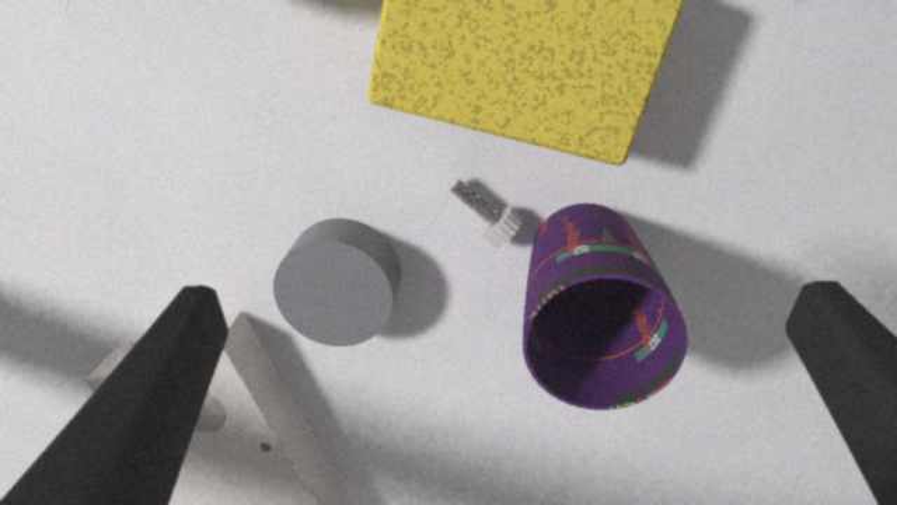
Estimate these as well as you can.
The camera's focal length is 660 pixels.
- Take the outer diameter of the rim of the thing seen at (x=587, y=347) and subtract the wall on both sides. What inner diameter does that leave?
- 5.8 cm
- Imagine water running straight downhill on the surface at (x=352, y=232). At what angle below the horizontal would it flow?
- 90 deg
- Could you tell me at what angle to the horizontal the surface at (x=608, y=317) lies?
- 85 deg
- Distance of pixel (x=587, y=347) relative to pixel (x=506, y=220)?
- 6.8 cm
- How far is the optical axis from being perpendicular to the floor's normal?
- 64 deg
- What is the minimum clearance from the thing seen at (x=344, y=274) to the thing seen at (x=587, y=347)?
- 6.4 cm
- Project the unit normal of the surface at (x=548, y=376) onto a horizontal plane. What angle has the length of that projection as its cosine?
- 2 deg
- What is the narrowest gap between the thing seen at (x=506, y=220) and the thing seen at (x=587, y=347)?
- 1.0 cm
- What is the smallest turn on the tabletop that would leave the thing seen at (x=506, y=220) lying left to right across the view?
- 41 deg
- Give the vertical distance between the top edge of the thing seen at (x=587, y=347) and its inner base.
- 7.4 cm
